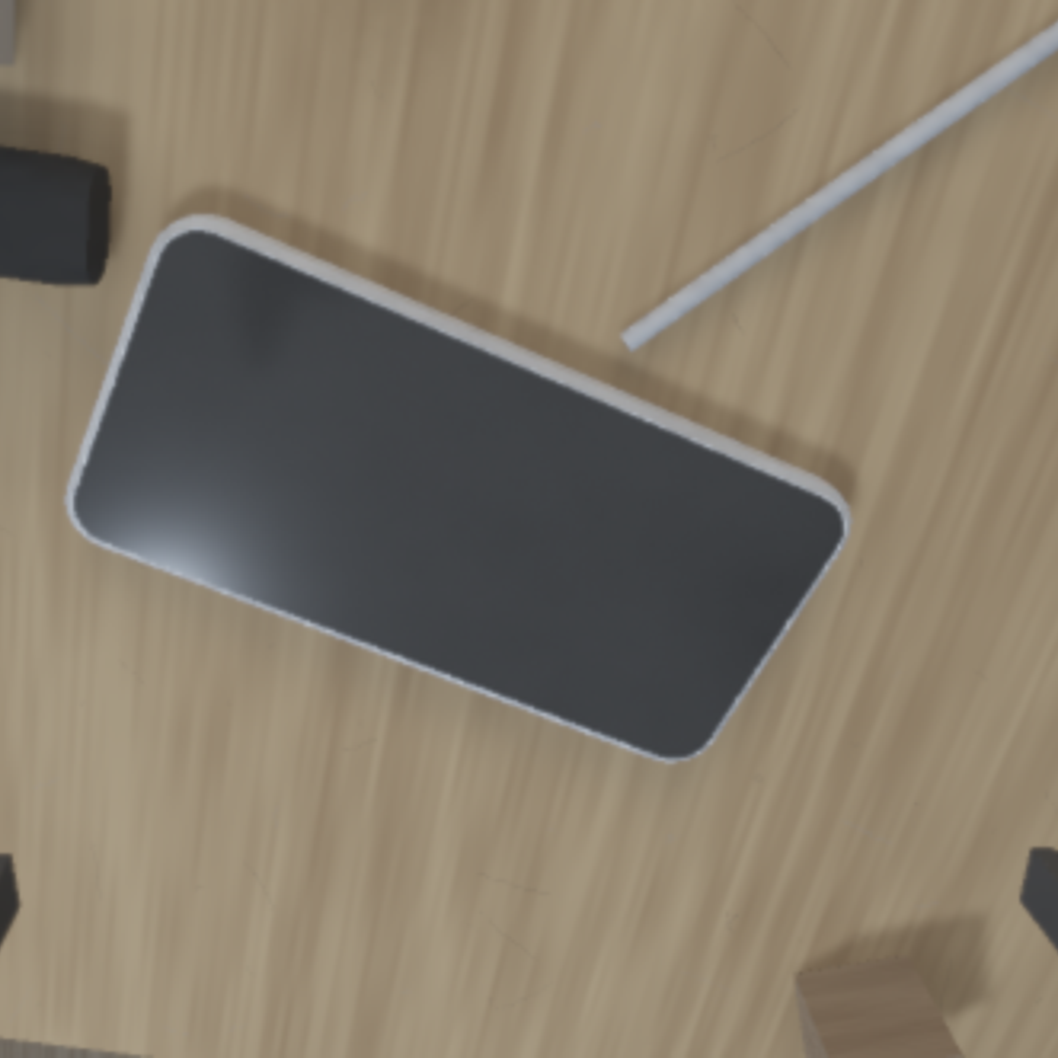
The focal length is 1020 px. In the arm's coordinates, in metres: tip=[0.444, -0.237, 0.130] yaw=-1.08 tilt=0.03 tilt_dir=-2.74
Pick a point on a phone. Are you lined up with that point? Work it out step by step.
Phone: pixel (442, 493)
Spot straight below the gripper: (467, 495)
Error right in the picture ≈ -0.004 m
Error up in the picture ≈ 0.000 m
Picture right, in the arm's axes = (cos(yaw), sin(yaw)) = (cos(-1.08), sin(-1.08)) = (0.471, -0.882)
Picture up, in the arm's axes = (-sin(yaw), cos(yaw)) = (0.882, 0.471)
Move = error right × picture right + error up × picture up = -0.004 × (0.471, -0.882) + 0.000 × (0.882, 0.471) = (-0.002, 0.004) m
New position = tip + move = (0.444, -0.237) + (-0.002, 0.004) = (0.442, -0.233) m
Distance to move = √((-0.002)² + 0.004²) = 0.004 m
Lined up (within 0.02 m)? 0.004 < 0.02, so yes
